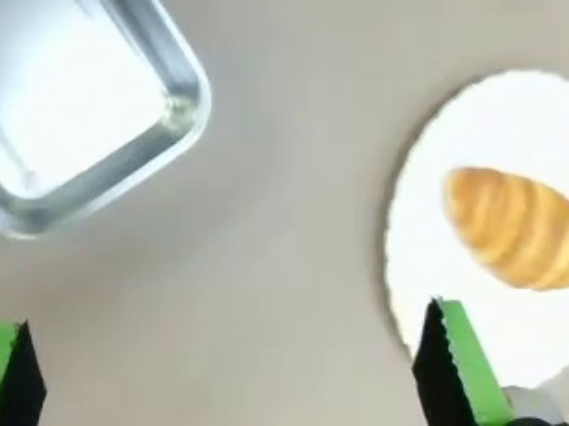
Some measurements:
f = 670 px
Tell me how far into the scene the surface at (508, 180) sits, measured from the camera.
Answer:
Approximately 42.2cm
The surface at (126, 265) — depth?
Answer:
Approximately 36.9cm
The surface at (149, 249) is how far from the surface at (473, 139)?
Answer:
Approximately 21.8cm
How far is the surface at (195, 269) away from the surface at (353, 412)?
Answer:
Approximately 14.5cm
Compute the depth of the surface at (466, 232) in camera coordinates.
Answer:
Approximately 42.1cm
What distance separates the surface at (195, 269) from the camera?
Answer:
Approximately 38.3cm
What distance separates the surface at (473, 139) from the camera?
Answer:
Approximately 42.8cm
At what distance from the camera does the surface at (149, 249) appear?
Answer:
Approximately 37.3cm
